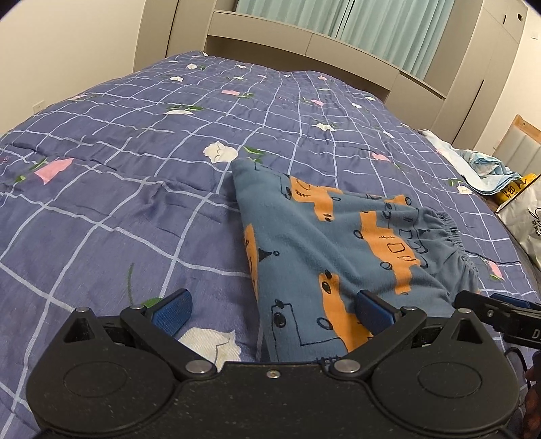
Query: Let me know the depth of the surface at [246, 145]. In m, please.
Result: 0.314 metres
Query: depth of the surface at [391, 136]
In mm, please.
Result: 625 millimetres
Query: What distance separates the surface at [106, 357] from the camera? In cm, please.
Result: 5.4 centimetres
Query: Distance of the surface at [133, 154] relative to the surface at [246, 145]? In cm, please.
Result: 14.3 centimetres
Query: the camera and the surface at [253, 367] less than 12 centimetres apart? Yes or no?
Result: yes
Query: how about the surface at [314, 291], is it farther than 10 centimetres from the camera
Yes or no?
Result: yes
